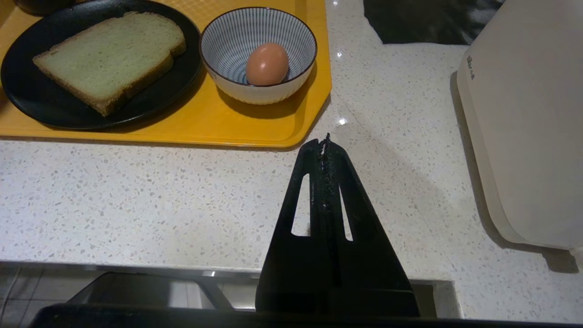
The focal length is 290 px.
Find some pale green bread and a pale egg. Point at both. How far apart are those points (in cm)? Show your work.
Pale green bread: at (112, 57), depth ≈ 31.0 cm
Pale egg: at (267, 64), depth ≈ 29.4 cm
Gap across the image ≈ 16.8 cm
Depth gap = 31.0 − 29.4 = 1.6 cm
Distance = √(gap across the image² + depth gap²) = √(16.8² + 1.6²) = 16.9 cm
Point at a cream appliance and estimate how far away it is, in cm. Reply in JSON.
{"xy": [529, 136], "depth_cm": 22.5}
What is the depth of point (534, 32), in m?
0.23
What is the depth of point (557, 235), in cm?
21.2
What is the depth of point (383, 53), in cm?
38.4
